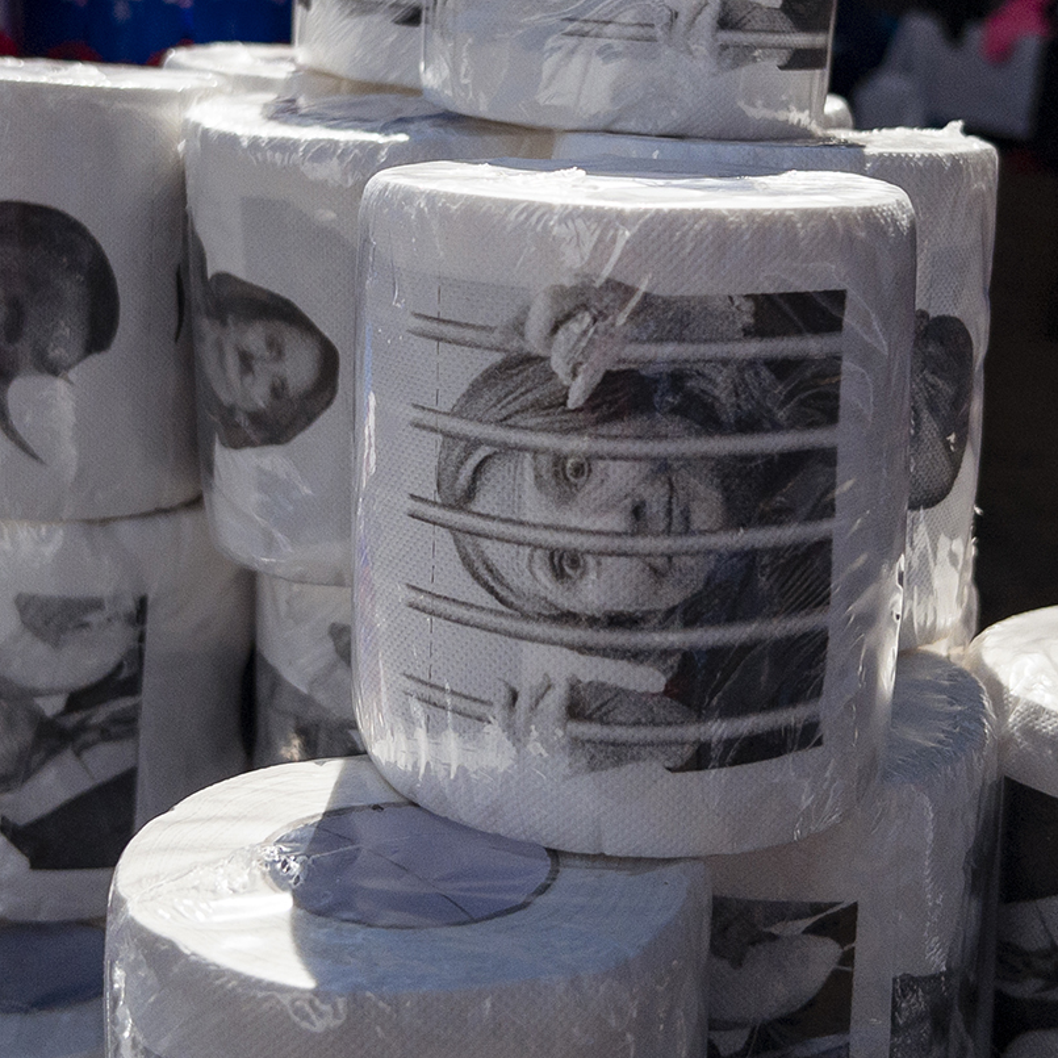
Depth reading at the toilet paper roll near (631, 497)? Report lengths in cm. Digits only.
36.2
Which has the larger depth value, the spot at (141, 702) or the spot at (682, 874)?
spot at (141, 702)
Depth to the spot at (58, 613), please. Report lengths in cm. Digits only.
46.5
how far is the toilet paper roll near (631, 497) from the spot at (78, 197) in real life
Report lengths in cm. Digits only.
14.9
